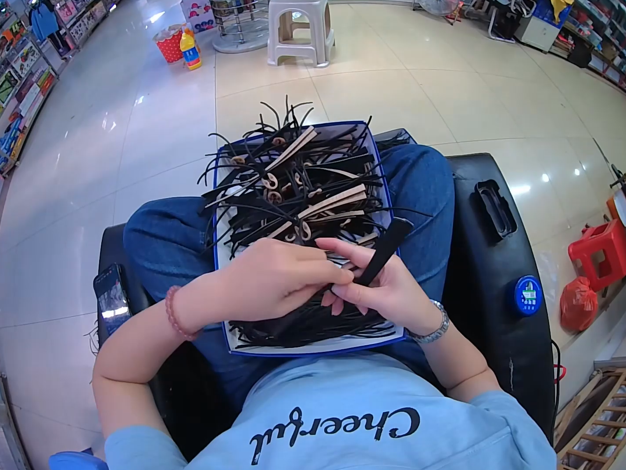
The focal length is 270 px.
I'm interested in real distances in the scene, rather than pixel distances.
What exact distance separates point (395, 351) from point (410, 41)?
2.138 m

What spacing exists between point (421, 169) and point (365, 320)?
10.27 inches

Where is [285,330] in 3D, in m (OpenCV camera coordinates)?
(-0.043, 0.147, 0.397)

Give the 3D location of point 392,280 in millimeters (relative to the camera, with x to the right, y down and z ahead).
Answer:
(79, 46, 260)

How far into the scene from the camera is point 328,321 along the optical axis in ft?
1.317

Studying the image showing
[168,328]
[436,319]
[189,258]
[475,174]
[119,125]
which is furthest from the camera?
[119,125]

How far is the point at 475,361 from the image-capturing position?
31.1cm

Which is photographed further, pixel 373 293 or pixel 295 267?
pixel 373 293

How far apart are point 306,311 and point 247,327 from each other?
0.095 metres

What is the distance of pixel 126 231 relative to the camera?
36.5 cm

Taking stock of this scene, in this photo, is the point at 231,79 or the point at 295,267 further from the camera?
the point at 231,79

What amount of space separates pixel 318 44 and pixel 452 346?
1528mm

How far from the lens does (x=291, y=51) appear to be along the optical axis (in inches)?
50.29

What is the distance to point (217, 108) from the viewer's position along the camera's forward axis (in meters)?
1.264

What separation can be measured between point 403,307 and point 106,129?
75.55 inches

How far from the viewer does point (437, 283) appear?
42.3 centimetres

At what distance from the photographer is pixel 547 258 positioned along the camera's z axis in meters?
0.826

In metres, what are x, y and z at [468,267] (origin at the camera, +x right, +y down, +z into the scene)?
(0.277, 0.056, 0.422)

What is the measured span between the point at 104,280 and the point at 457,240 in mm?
666

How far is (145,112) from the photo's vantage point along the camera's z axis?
1.301 meters

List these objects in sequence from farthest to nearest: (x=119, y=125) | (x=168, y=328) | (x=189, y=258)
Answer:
1. (x=119, y=125)
2. (x=189, y=258)
3. (x=168, y=328)

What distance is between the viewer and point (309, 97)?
127.1 centimetres
